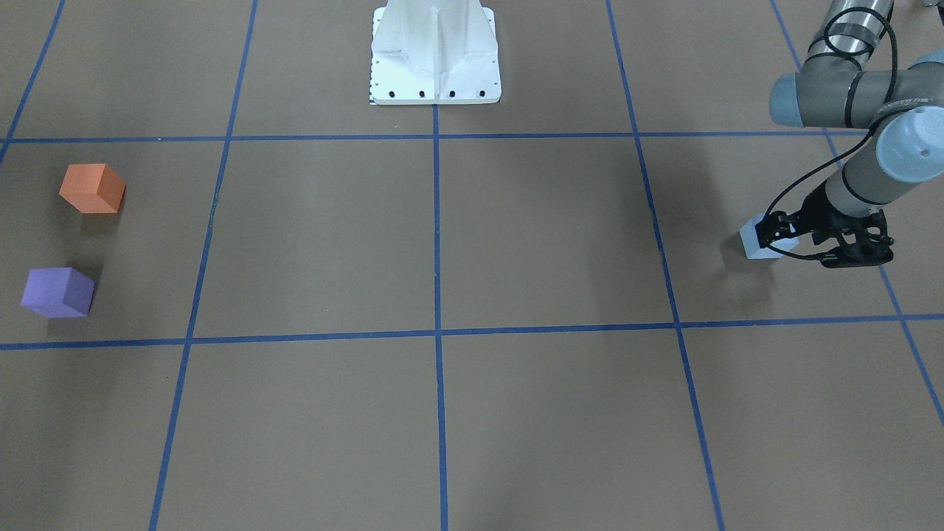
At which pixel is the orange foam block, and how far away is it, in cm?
(89, 188), 84.3 cm
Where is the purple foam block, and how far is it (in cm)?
(50, 292), 77.1 cm
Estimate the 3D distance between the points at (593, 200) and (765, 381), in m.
0.420
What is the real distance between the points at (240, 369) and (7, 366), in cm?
35.2
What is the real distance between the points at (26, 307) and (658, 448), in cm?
97.8
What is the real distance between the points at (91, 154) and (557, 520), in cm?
102.9
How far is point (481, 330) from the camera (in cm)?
84.1
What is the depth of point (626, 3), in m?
1.185
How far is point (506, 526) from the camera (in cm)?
72.2
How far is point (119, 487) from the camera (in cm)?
72.1
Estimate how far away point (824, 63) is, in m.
0.710
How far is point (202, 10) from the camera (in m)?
1.110
